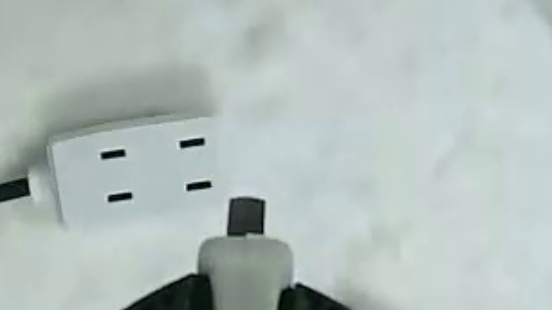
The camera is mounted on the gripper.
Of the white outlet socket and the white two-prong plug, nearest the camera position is the white two-prong plug.
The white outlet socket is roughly 0.030 m across.
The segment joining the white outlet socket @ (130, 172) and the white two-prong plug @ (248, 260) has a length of 0.118 m.
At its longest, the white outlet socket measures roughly 0.050 m.
